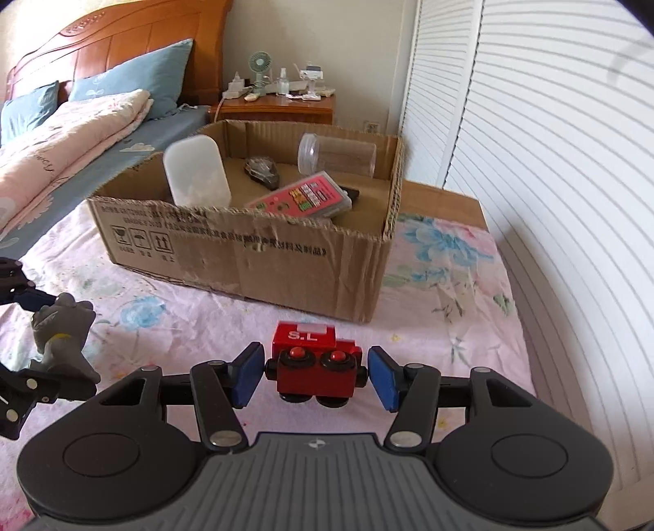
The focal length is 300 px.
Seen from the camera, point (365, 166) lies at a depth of 34.1 centimeters.
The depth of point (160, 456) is 4.6 centimeters.
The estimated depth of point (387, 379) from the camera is 10.0 centimeters.
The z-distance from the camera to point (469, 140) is 56.6 centimeters.
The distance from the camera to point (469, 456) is 4.7 centimeters.
